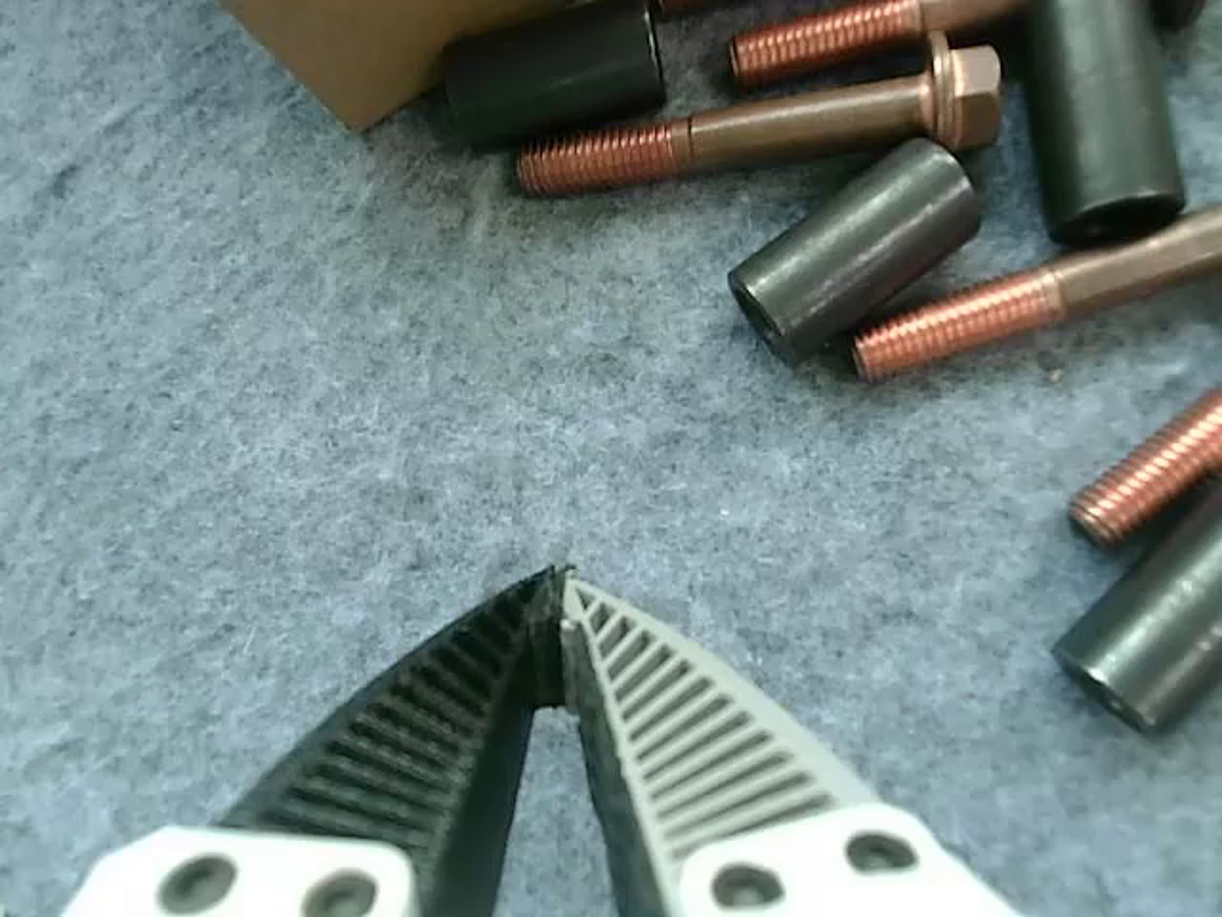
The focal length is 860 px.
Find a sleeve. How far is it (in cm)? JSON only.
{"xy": [858, 249], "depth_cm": 12.3}
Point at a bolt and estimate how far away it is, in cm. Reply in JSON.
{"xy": [764, 132], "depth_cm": 13.4}
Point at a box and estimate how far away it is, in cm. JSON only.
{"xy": [344, 48], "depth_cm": 13.7}
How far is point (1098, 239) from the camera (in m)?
0.124
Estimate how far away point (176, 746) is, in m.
0.152
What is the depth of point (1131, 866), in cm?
12.1
